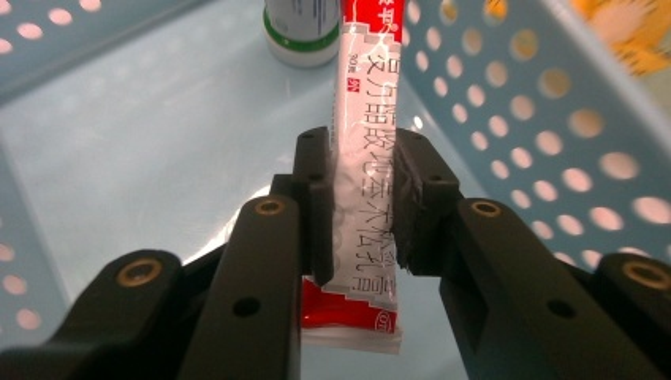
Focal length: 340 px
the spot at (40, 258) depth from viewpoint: 151 millimetres
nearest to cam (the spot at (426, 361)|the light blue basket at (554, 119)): The light blue basket at (554, 119)
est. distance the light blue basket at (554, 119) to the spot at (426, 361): 111 millimetres
